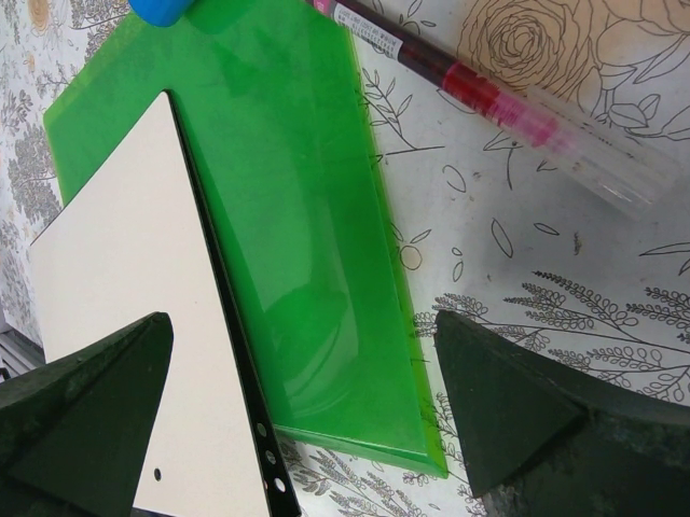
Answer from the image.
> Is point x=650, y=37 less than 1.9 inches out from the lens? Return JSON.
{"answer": false}
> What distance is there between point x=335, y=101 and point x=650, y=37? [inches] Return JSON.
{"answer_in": 3.9}
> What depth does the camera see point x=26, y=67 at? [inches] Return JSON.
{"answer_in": 14.7}
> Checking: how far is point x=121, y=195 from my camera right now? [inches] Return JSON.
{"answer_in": 11.5}
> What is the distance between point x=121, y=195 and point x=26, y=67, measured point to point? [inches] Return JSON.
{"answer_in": 7.5}
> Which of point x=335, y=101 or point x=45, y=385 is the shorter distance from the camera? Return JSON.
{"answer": "point x=45, y=385"}
